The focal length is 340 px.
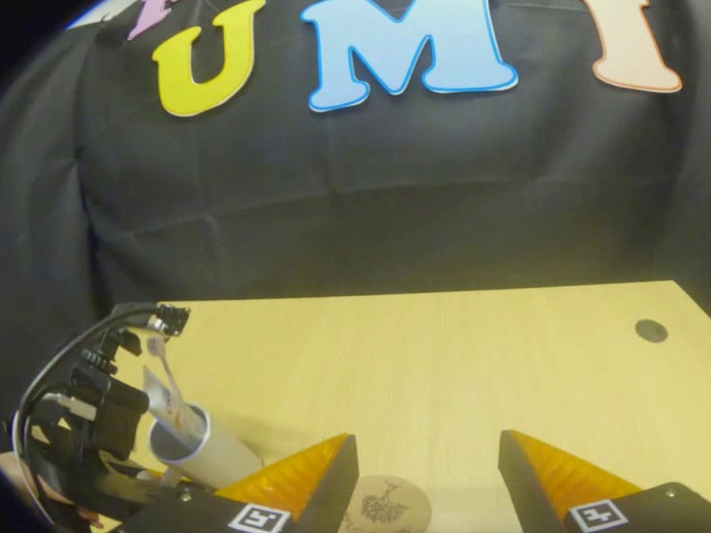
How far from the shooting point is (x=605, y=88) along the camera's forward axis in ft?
1.100

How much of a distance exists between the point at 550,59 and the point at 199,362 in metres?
0.794

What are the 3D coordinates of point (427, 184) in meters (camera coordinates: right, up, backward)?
(0.114, 0.157, -0.522)

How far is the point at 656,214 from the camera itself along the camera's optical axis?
0.387m

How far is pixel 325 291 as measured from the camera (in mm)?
678

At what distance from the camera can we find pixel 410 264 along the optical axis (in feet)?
1.956

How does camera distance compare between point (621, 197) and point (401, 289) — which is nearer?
point (621, 197)

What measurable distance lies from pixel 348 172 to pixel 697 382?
647 millimetres

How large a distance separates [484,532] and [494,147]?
56.1 cm

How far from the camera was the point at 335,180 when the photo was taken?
0.573m

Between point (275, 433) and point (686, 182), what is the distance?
775mm

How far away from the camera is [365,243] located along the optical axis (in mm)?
607

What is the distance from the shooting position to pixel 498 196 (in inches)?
19.22

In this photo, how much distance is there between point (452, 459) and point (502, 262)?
39.6cm

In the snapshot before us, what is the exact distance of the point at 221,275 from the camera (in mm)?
737

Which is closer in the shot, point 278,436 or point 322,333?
point 278,436

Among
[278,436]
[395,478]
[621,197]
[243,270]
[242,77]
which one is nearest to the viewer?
[395,478]

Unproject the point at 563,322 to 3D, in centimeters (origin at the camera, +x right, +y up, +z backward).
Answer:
(30.0, -8.9, -40.1)

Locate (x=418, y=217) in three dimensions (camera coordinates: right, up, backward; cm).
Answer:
(10.5, 9.6, -55.2)

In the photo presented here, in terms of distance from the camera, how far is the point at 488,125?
44.4 centimetres

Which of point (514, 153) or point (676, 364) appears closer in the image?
point (676, 364)

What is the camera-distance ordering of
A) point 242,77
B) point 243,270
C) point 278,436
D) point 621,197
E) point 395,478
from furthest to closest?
point 243,270, point 242,77, point 621,197, point 278,436, point 395,478

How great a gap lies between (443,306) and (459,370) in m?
0.160
